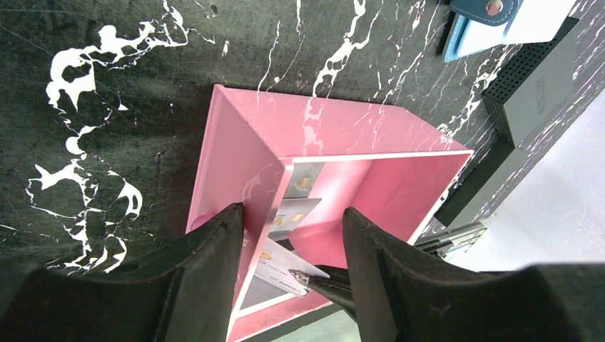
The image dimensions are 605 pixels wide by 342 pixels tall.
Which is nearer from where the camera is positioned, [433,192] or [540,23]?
[433,192]

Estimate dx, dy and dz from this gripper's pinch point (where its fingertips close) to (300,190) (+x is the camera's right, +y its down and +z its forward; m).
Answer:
(0.005, -0.005, 0.087)

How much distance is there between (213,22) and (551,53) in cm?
33.9

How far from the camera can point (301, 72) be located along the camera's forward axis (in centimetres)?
18.6

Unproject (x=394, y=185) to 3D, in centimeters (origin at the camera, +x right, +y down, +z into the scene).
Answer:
(8.4, 1.0, 26.4)

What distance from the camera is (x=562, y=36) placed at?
29.7cm

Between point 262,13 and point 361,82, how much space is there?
0.093m

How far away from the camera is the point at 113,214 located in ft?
0.581

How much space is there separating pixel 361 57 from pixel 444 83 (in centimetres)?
11.8

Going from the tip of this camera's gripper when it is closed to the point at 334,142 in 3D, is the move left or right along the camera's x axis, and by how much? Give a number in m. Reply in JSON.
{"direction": "right", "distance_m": 0.020}

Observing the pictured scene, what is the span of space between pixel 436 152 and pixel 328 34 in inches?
3.72

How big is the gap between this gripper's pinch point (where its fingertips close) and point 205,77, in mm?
80

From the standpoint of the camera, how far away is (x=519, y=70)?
315 mm

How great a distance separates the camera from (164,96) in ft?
0.494

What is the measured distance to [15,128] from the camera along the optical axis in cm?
12.6

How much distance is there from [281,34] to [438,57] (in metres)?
0.153

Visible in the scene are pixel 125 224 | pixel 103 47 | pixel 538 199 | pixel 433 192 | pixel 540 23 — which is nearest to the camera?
pixel 103 47

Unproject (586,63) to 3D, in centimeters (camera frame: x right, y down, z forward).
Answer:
(43.7, -16.7, 46.0)

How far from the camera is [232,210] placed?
5.20 inches

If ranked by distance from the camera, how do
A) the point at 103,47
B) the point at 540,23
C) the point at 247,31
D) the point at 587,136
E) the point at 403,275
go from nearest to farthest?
1. the point at 403,275
2. the point at 103,47
3. the point at 247,31
4. the point at 540,23
5. the point at 587,136

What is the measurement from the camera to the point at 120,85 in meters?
0.137

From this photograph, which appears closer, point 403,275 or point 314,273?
point 403,275

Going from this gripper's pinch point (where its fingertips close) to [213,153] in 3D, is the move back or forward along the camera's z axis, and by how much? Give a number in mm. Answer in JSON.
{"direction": "forward", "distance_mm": 20}

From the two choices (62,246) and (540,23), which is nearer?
(62,246)

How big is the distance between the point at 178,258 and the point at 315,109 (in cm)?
12.4

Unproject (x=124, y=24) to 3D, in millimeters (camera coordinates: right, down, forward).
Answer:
(-70, -61, 124)

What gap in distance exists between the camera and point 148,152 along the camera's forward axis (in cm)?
16.4
